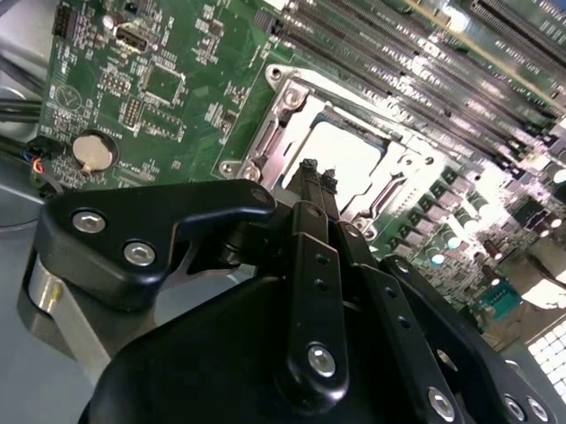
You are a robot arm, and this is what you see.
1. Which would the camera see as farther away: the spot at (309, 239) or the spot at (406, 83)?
The more distant is the spot at (406, 83).
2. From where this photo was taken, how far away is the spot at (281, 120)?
The camera is 6.9 inches from the spot at (281, 120).
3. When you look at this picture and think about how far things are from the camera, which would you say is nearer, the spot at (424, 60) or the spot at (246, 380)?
The spot at (246, 380) sits closer.
